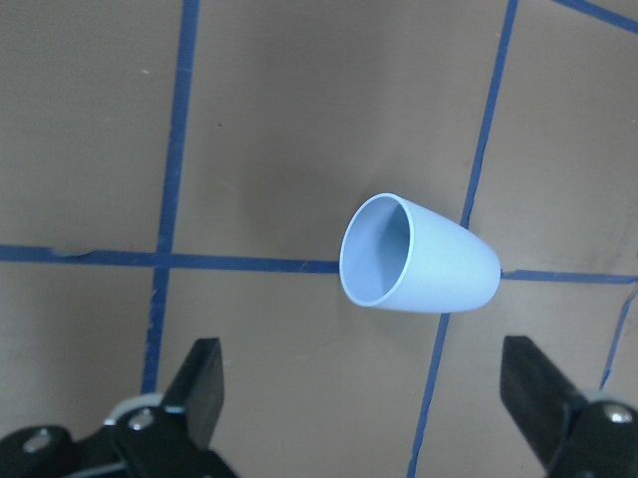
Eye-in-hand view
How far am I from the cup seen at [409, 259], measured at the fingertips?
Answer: 14.2 centimeters
